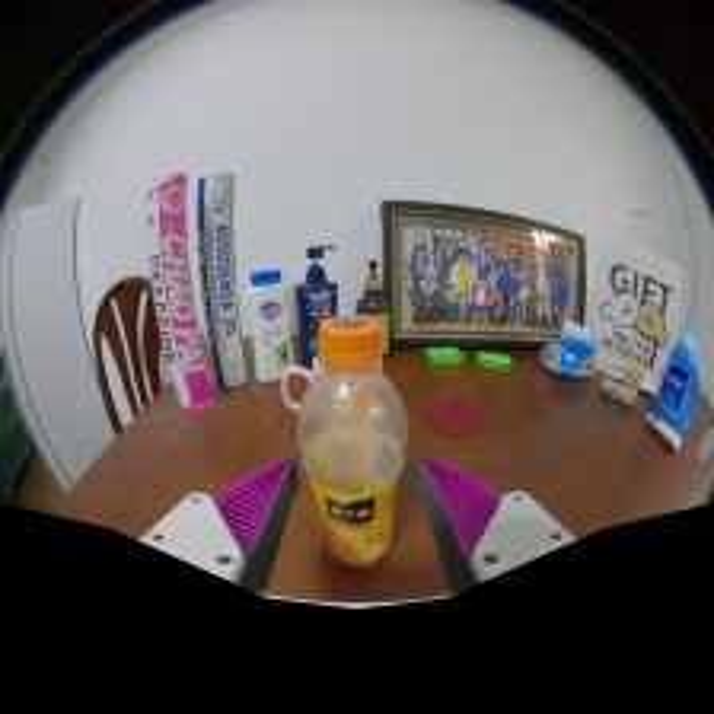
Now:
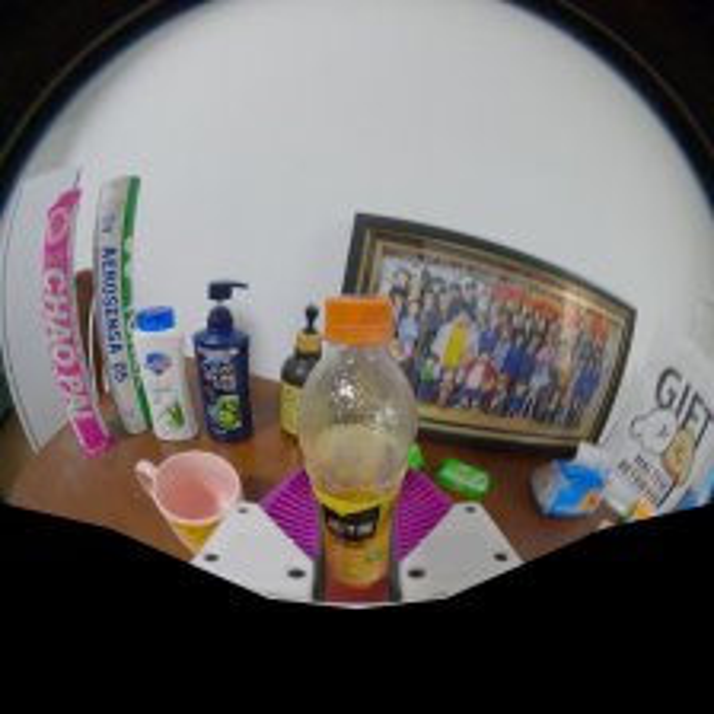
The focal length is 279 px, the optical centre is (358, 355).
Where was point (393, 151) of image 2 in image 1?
[394, 156]
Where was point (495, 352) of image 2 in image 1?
[489, 278]
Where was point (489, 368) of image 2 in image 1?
[488, 289]
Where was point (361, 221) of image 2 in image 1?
[386, 205]
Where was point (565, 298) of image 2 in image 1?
[528, 236]
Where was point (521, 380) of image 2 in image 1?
[511, 295]
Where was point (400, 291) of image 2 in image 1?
[420, 248]
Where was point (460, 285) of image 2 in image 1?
[457, 238]
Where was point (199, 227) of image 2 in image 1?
[249, 226]
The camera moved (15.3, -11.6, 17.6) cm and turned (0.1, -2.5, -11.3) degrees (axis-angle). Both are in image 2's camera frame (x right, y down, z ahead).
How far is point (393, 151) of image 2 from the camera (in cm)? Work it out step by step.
Match in image 1: (394, 156)
Lens distortion: too large to triangulate
Estimated depth ~ 39.1 cm
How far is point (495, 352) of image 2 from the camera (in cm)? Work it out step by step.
Match in image 1: (489, 278)
Lens distortion: too large to triangulate
Estimated depth ~ 43.1 cm
